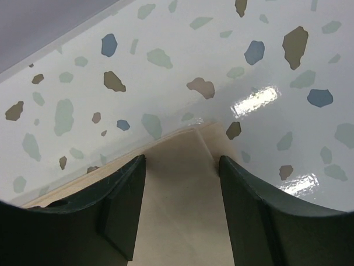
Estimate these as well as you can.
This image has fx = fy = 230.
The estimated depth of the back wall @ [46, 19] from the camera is sixteen centimetres.
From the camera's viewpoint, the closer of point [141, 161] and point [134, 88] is point [141, 161].
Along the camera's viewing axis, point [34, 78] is seventeen centimetres out.
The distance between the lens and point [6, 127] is eighteen centimetres.
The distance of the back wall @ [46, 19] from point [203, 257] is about twenty centimetres.
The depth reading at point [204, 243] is sixteen centimetres.
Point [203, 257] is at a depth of sixteen centimetres.
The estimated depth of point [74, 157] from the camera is seventeen centimetres.
